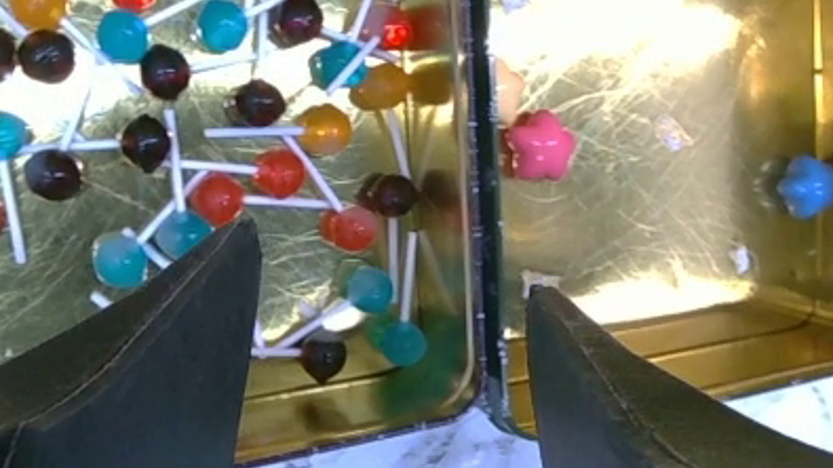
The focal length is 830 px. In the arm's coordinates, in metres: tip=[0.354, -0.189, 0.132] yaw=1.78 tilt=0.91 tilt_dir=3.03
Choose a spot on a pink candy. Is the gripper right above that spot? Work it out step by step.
Pink candy: at (538, 144)
Going straight down, the gripper lands at: (266, 254)
Gap right in the image ≈ 0.087 m
Gap up in the image ≈ 0.034 m
Image right, in the arm's axes = (cos(yaw), sin(yaw)) = (cos(1.78), sin(1.78)) = (-0.208, 0.978)
Image up, in the arm's axes = (-sin(yaw), cos(yaw)) = (-0.978, -0.208)
Move = gap right * image right + gap up * image up = 0.087 * (-0.208, 0.978) + 0.034 * (-0.978, -0.208) = (-0.051, 0.078) m
New position = tip + move = (0.354, -0.189) + (-0.051, 0.078) = (0.303, -0.111) m
Length of the move = sqrt((-0.051)^2 + 0.078^2) = 0.093 m
Lined up (within 0.02 m)? 0.093 >= 0.02, so no
